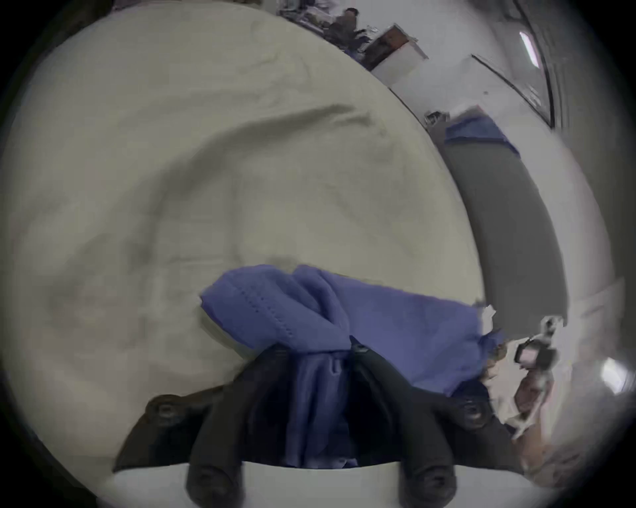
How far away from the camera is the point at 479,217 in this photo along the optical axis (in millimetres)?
793

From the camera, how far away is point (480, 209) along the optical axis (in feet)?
2.583

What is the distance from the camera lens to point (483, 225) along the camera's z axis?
76.7 cm

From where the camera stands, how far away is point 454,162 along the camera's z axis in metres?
0.933
